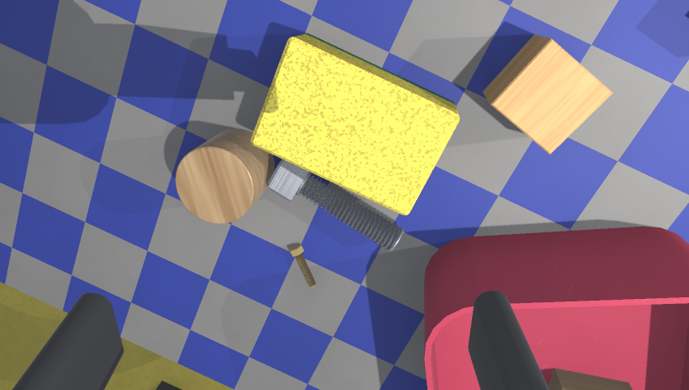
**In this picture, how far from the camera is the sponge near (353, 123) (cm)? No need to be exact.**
About 25 cm.

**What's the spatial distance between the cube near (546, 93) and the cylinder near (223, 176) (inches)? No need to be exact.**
About 6 in.

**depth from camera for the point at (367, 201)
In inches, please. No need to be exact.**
About 12 in.

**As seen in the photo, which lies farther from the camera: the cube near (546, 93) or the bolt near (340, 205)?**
The bolt.

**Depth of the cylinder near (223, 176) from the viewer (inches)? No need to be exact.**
About 10 in.

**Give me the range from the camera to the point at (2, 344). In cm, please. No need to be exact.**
About 166 cm.

